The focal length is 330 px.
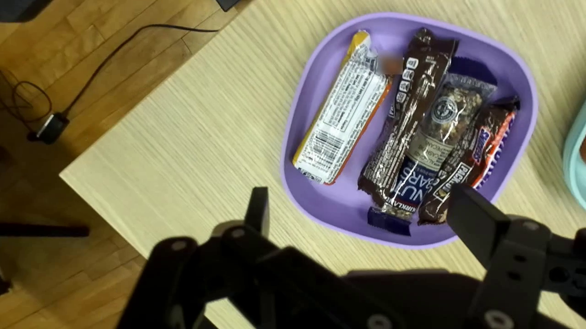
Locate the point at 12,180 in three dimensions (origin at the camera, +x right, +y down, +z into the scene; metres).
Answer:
(-1.044, 0.072, 1.229)

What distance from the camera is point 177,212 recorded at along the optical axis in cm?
34.3

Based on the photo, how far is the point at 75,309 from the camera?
55.51 inches

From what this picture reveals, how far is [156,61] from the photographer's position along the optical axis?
1023mm

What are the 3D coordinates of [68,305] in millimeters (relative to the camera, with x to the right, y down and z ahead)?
(-959, 611, 1408)

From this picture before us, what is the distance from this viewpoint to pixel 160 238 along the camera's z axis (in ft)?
1.168

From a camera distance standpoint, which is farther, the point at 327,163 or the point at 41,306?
the point at 41,306

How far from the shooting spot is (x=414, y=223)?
31.2 centimetres

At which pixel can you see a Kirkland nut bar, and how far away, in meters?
(432, 146), 0.269 meters

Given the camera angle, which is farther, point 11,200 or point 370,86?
point 11,200

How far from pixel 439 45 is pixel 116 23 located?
3.392 ft

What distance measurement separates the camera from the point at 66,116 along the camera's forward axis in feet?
3.657

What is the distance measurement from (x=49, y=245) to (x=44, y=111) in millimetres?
548

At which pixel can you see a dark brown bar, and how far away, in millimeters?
(403, 124), 255 millimeters

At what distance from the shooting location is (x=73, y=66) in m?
1.051

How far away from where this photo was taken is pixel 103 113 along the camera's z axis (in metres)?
1.099

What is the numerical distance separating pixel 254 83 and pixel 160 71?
864 mm

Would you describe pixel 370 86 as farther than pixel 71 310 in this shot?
No

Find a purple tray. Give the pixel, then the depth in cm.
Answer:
[330, 206], 31.6 cm

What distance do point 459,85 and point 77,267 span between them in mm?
1545
